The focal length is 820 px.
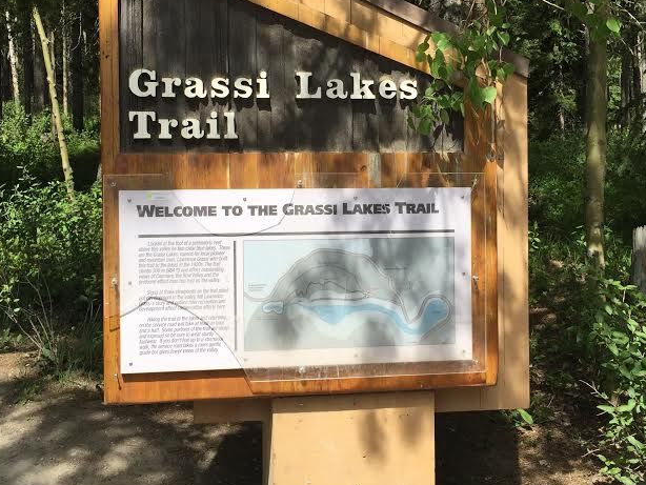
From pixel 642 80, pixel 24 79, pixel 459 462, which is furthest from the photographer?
pixel 24 79

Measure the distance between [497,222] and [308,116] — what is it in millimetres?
1022

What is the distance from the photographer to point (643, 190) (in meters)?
9.20

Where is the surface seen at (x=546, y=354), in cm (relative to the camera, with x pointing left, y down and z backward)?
(-179, 89, -656)

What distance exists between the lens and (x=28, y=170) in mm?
14168

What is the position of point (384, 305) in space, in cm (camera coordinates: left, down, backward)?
(-28, 28, -371)

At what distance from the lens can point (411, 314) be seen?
3.74 metres

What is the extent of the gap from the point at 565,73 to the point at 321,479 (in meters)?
13.8

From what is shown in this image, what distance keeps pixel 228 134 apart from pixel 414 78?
2.93 feet

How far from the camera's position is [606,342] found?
4.77m

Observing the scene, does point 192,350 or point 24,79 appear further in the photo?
point 24,79

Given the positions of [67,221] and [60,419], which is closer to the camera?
[60,419]

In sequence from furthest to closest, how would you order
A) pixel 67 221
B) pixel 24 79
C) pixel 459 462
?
pixel 24 79, pixel 67 221, pixel 459 462

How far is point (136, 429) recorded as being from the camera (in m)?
6.01

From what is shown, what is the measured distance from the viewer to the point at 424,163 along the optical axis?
3.71 metres

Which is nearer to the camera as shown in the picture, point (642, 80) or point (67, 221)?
point (67, 221)

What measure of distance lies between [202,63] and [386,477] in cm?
205

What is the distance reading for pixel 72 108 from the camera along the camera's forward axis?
96.9ft

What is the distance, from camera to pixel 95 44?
12.2m

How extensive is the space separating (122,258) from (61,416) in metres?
3.08

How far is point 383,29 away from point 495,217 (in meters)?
1.01

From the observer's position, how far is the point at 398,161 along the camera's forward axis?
3.68 m

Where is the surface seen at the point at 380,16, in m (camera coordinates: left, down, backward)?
(-0.27, -1.05, -3.71)
